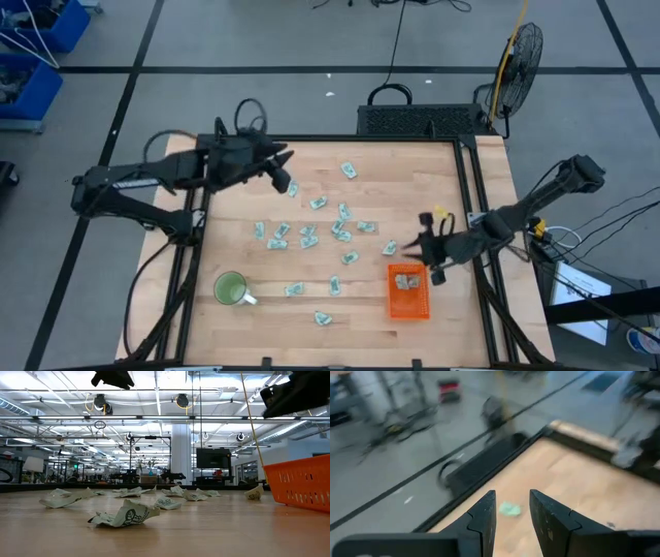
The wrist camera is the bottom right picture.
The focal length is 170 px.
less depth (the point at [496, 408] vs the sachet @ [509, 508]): sachet @ [509, 508]
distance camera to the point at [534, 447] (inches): 27
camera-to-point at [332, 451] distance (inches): 82
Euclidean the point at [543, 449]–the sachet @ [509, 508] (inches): 12
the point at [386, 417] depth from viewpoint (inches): 105
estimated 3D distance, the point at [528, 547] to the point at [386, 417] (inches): 121
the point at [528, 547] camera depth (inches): 16
